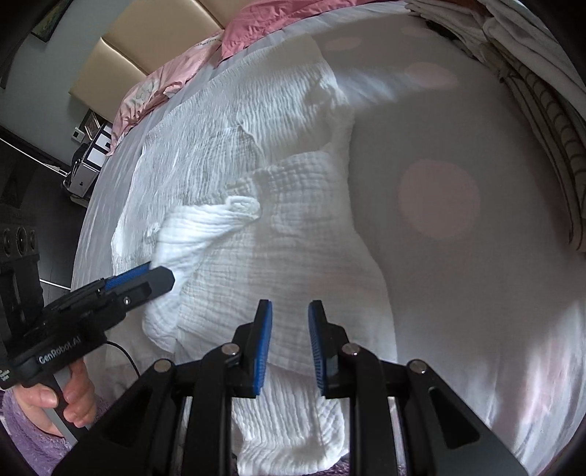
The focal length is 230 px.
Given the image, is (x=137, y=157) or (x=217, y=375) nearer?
(x=217, y=375)

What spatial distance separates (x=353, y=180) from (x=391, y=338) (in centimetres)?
13.1

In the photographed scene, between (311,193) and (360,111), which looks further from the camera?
(360,111)

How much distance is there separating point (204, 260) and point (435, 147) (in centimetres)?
24.7

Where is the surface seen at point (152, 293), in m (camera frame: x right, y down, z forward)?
(-0.090, 0.031, 0.125)

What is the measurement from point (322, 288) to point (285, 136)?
179 millimetres

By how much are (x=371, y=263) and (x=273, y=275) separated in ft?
0.26

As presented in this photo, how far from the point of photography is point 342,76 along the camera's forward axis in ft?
0.77

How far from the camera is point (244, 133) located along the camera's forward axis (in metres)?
0.28

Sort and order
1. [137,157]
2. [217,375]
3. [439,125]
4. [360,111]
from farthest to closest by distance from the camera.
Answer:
[137,157] > [360,111] > [439,125] > [217,375]

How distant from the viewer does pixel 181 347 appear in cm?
20.7

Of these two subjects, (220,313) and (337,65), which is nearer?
(220,313)

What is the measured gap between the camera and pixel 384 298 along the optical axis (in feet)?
0.48

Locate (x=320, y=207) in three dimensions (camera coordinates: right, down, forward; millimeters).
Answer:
(22, -28, 162)

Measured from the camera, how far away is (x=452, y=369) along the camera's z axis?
10.6 centimetres

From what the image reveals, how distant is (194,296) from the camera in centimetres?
21.4

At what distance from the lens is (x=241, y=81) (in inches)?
13.76

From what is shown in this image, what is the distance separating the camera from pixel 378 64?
214 millimetres

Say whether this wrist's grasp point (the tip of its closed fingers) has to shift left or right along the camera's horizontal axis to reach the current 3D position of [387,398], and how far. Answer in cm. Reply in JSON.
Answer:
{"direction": "right", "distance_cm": 2.7}

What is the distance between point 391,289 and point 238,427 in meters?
0.19

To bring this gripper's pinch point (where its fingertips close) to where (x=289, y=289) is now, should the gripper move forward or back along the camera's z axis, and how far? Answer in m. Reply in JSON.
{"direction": "forward", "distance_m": 0.046}

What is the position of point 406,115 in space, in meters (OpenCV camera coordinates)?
(0.118, -0.132, 0.177)

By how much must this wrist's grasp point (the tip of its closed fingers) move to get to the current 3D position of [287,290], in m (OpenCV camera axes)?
(-0.003, -0.001, 0.046)

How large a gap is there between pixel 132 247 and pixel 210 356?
36.9 centimetres

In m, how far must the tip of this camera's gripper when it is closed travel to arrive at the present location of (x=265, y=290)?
0.06

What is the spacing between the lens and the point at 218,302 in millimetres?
200

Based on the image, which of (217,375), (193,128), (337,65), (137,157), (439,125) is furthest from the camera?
(137,157)
